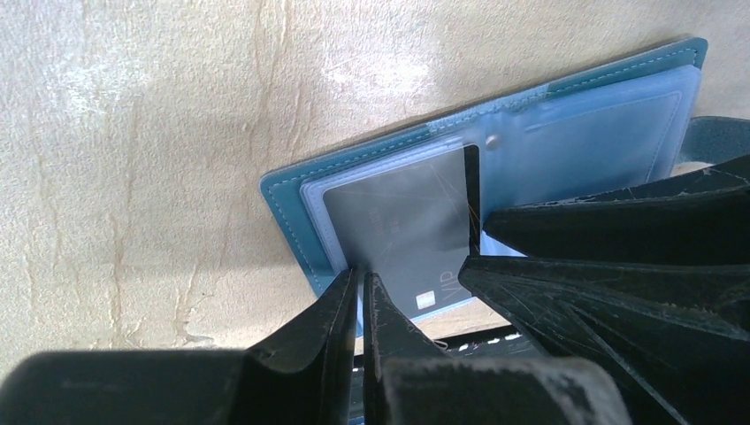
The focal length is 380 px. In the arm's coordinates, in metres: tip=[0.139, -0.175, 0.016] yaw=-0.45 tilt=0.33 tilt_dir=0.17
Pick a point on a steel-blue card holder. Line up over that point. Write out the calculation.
Steel-blue card holder: pixel (514, 117)
Spot straight below the gripper: (353, 257)
Error right in the picture ~ 0.056 m
Error up in the picture ~ 0.058 m
Picture right, in the arm's axes = (cos(yaw), sin(yaw)) = (cos(-0.45), sin(-0.45)) = (0.900, -0.435)
Picture up, in the arm's axes = (-sin(yaw), cos(yaw)) = (0.435, 0.900)
Move = error right * picture right + error up * picture up = 0.056 * (0.900, -0.435) + 0.058 * (0.435, 0.900) = (0.076, 0.028) m
Goal = tip + move = (0.139, -0.175) + (0.076, 0.028) = (0.215, -0.147) m
Distance to move = sqrt(0.076**2 + 0.028**2) = 0.081 m
Already lined up (within 0.02 m)? 0.081 >= 0.02, so no
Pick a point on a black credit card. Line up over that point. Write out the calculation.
Black credit card: pixel (404, 212)
Spot straight below the gripper: (353, 257)
Error right in the picture ~ 0.018 m
Error up in the picture ~ 0.025 m
Picture right, in the arm's axes = (cos(yaw), sin(yaw)) = (cos(-0.45), sin(-0.45)) = (0.900, -0.435)
Picture up, in the arm's axes = (-sin(yaw), cos(yaw)) = (0.435, 0.900)
Move = error right * picture right + error up * picture up = 0.018 * (0.900, -0.435) + 0.025 * (0.435, 0.900) = (0.027, 0.015) m
Goal = tip + move = (0.139, -0.175) + (0.027, 0.015) = (0.166, -0.160) m
Distance to move = sqrt(0.027**2 + 0.015**2) = 0.031 m
Already lined up (within 0.02 m)? 0.031 >= 0.02, so no
